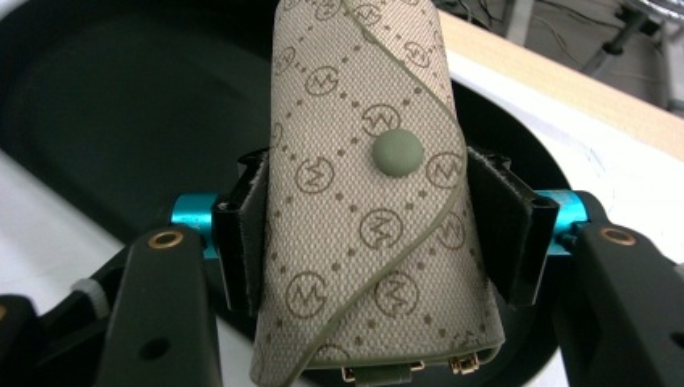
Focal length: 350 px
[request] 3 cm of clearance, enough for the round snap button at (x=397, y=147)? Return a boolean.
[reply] true
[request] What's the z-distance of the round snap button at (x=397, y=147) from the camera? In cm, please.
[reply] about 8.0 cm
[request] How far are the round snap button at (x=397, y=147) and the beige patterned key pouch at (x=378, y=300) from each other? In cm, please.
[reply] about 3.4 cm
